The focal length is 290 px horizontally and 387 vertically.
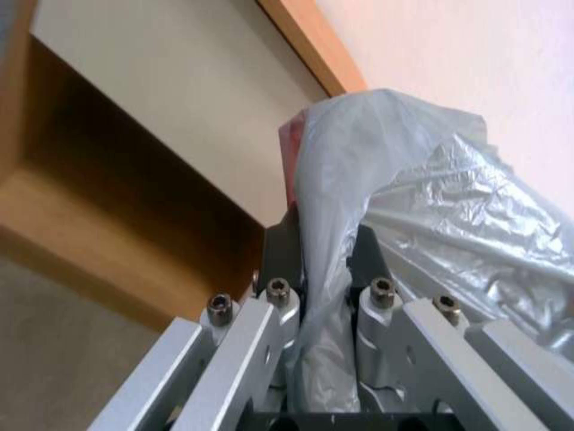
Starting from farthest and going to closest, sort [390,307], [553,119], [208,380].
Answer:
1. [553,119]
2. [390,307]
3. [208,380]

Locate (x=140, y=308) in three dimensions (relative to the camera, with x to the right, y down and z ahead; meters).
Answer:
(-0.230, 0.111, 0.459)

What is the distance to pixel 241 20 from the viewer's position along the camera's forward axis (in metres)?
0.249

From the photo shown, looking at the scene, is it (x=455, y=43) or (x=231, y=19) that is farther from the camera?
(x=455, y=43)

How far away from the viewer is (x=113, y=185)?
49.6cm

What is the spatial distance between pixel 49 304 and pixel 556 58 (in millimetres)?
1049

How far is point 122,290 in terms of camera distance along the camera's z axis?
432mm

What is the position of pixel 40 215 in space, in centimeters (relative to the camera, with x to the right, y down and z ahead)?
(-33.2, 0.1, 39.2)

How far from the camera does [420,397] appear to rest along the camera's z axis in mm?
78

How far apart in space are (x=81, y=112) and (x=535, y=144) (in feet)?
3.497

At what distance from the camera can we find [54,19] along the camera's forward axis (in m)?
0.241

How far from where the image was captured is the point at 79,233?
1.373 ft

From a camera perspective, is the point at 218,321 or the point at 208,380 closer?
the point at 208,380

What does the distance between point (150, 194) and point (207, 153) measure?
285 mm

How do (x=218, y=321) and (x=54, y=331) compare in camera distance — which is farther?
(x=54, y=331)

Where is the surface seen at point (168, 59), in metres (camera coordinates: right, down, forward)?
(-0.107, -0.106, 0.264)

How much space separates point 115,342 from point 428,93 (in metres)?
0.735

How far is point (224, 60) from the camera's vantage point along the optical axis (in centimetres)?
26.7

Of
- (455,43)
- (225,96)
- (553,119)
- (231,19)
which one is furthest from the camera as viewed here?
(553,119)

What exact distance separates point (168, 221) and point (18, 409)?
0.920ft

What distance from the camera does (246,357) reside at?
0.072 meters

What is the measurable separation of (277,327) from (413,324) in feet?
0.128

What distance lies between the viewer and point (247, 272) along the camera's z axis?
1.921 ft
